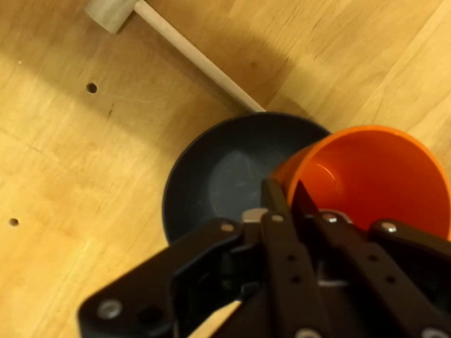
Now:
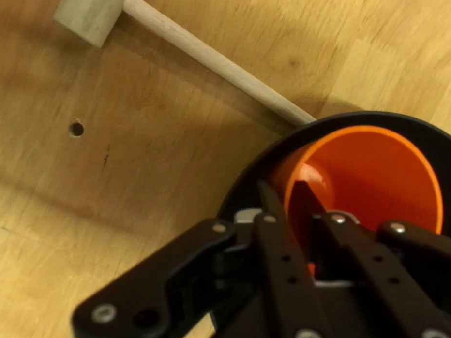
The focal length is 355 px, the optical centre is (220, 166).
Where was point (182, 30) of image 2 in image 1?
[174, 30]
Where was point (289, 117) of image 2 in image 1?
[244, 104]
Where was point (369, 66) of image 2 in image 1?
[310, 76]
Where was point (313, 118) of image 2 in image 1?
[262, 108]
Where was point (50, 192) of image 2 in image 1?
[69, 129]
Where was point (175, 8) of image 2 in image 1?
[173, 11]
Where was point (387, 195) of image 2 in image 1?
moved
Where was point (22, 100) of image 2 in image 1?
[56, 62]
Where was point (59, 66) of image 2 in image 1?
[85, 41]
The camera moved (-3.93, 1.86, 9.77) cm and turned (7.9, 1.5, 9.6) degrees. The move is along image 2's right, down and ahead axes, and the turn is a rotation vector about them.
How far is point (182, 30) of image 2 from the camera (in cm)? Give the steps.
Match in image 1: (174, 30)
Lens distortion: small
Corrected for the turn = (174, 30) rotated by (-7.9, -1.5, -9.6) degrees = (149, 93)
Parallax in y = 93 - 30 = 63 px
Pixels from centre = 93 - 166 = -73 px
Depth = (focal length * move down - pixels from centre * move ahead) / parallax = (355 * 1.86 - (-73) * 9.77) / 63 = (660.3 - (-713.21)) / 63 = 1373.51 / 63 = 21.8 cm
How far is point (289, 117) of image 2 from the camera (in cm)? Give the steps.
Match in image 1: (244, 104)
Lens distortion: small
Corrected for the turn = (244, 104) rotated by (-7.9, -1.5, -9.6) degrees = (228, 151)
Parallax in x = 228 - 289 = -61 px
Pixels from centre = 228 - 220 = 8 px
Depth = (focal length * move right - pixels from centre * move ahead) / parallax = (355 * (-3.93) - 8 * 9.77) / (-61) = (-1395.15 - 78.16) / (-61) = -1473.31 / (-61) = 24.2 cm
